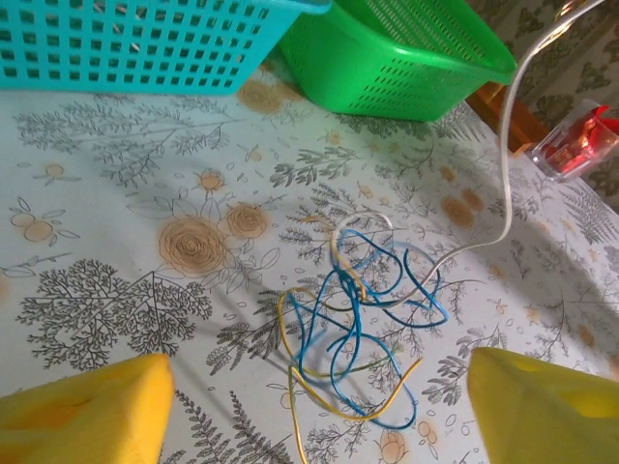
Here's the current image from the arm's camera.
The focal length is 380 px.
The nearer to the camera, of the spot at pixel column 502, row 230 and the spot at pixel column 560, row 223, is the spot at pixel column 502, row 230.
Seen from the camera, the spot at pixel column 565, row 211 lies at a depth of 485 millimeters.
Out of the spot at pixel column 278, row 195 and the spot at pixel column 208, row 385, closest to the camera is the spot at pixel column 208, row 385.
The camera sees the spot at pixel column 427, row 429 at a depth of 222 millimeters.
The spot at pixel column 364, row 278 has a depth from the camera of 269 millimeters.
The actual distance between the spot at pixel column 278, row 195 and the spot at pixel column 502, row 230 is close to 249 millimeters.
